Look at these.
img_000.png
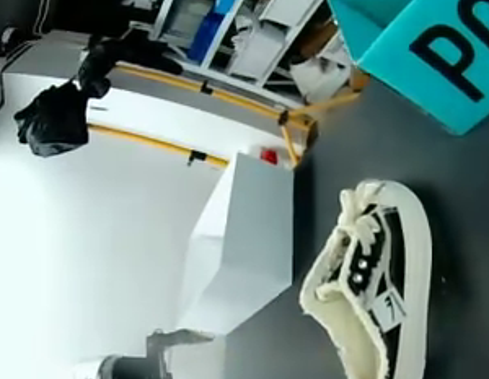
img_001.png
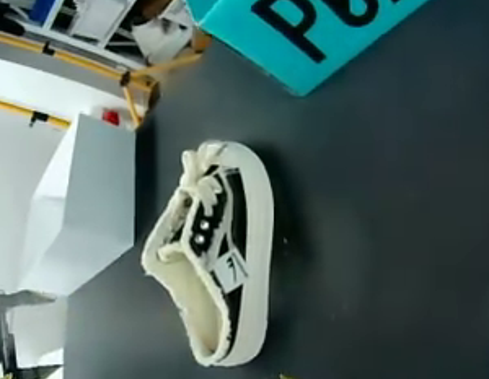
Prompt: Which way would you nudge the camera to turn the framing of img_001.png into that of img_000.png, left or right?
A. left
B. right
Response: A

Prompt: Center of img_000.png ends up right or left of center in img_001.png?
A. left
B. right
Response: A

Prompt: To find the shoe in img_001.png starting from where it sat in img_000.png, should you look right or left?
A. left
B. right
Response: A

